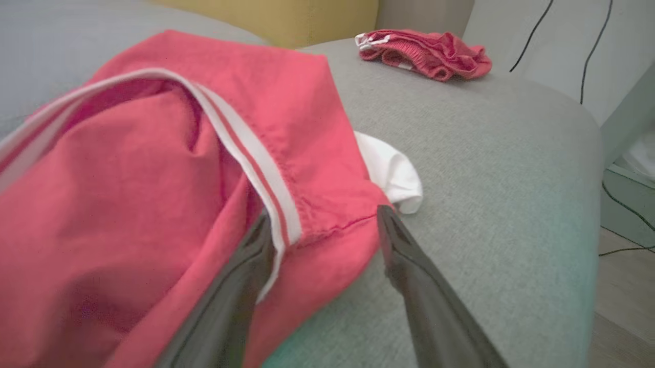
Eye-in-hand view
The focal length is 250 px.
[INFO] closest to lens, the spot at (x=584, y=328) or the spot at (x=68, y=259): the spot at (x=68, y=259)
[INFO] closest to lens, the spot at (x=536, y=314) or the spot at (x=330, y=293): the spot at (x=330, y=293)
[INFO] closest to lens, the spot at (x=522, y=282) or the spot at (x=123, y=71): the spot at (x=123, y=71)
[INFO] the spot at (x=476, y=293) distance from lens: 5.4 inches
